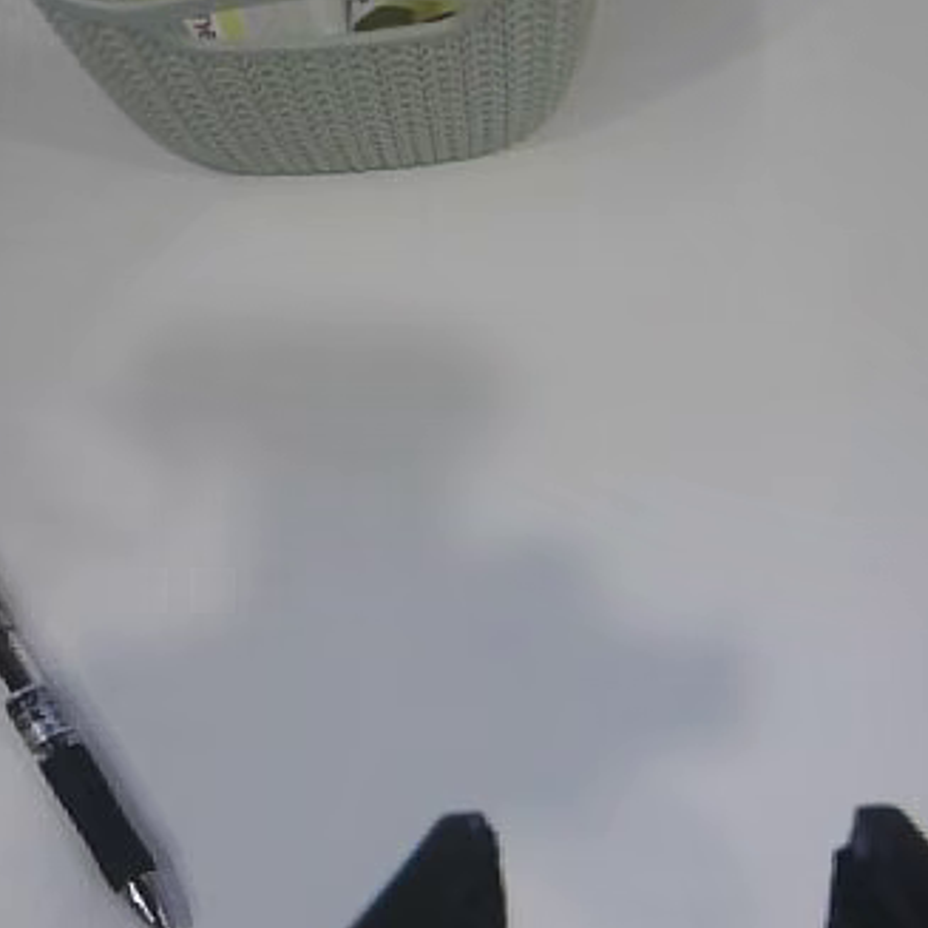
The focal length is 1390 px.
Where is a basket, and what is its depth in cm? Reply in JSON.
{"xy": [464, 86], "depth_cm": 36.9}
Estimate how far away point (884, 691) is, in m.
0.38
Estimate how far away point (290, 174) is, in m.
0.41
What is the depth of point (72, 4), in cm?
32.2
